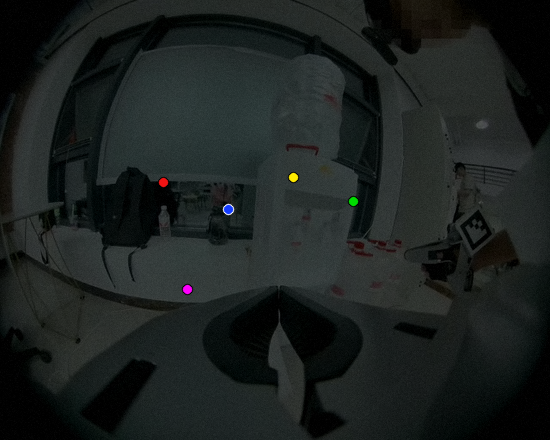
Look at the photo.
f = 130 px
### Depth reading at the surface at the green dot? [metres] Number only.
0.410

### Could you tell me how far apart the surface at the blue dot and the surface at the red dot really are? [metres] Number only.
0.537

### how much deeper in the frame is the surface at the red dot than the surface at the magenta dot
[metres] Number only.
0.172

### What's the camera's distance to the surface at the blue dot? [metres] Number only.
0.975

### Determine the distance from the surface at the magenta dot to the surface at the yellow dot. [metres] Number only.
0.760

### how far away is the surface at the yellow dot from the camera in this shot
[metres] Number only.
0.317

